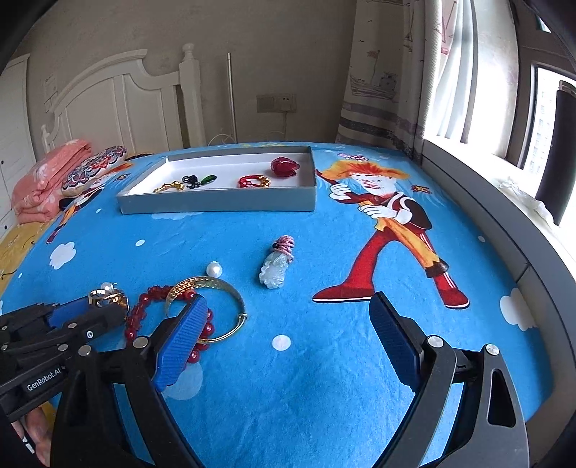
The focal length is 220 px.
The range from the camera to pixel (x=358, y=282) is 18.3 centimetres.
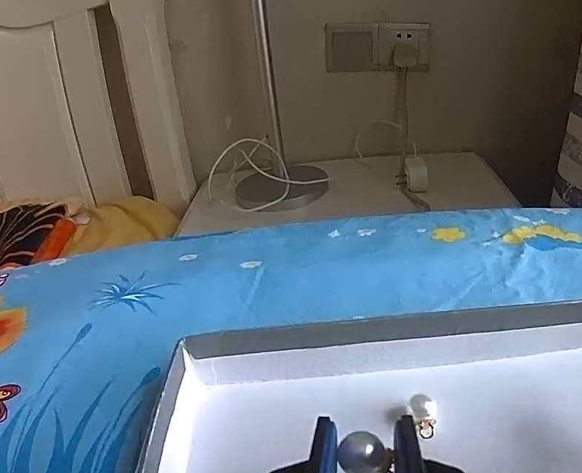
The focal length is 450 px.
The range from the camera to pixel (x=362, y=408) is 18.6 centimetres.
